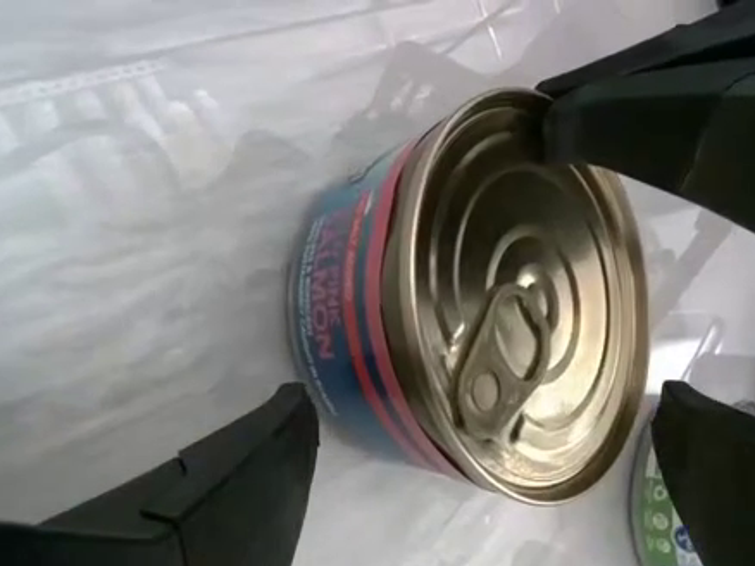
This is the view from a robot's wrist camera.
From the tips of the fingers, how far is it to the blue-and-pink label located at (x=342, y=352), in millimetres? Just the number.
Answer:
30
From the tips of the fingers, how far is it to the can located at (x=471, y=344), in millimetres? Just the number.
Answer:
14
